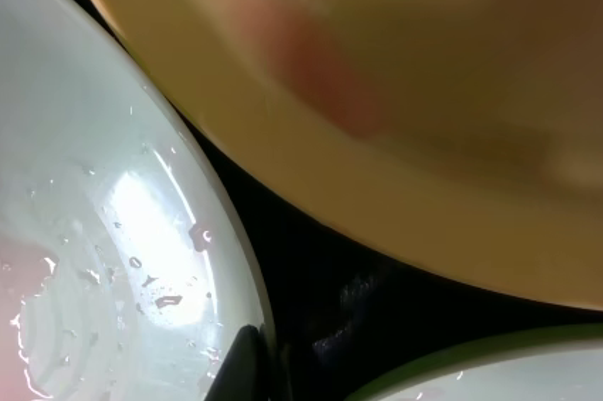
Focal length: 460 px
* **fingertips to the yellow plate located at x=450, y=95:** 65 mm
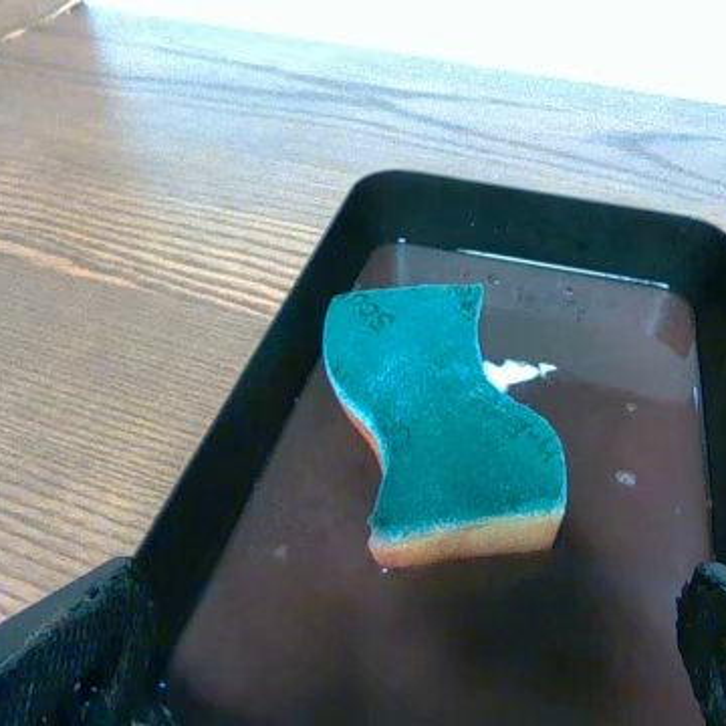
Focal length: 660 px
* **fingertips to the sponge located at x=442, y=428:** 145 mm
